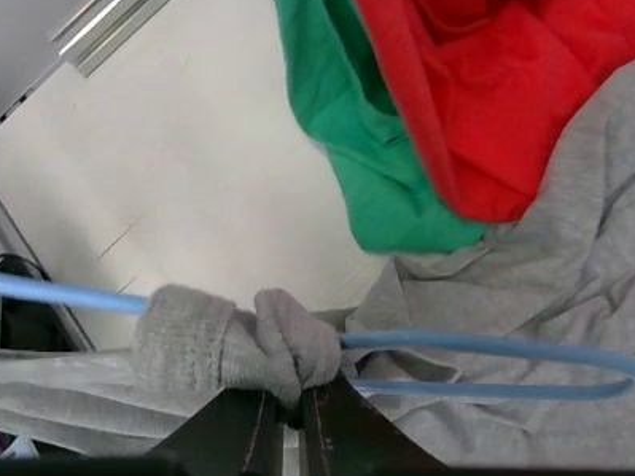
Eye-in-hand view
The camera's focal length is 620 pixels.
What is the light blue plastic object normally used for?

Hanging up clothes.

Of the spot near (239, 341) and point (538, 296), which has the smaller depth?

spot near (239, 341)

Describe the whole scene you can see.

Grey fabric is bunched around a light blue plastic hanger just beyond my black gripper fingers, and more grey fabric spreads out to the right. Red and green cloths lie near the top of the view on a pale, whitish surface. A metallic piece is visible in the upper left corner, and something dark is at the left edge.

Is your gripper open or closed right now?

My gripper is closed, with its fingers pinched together.

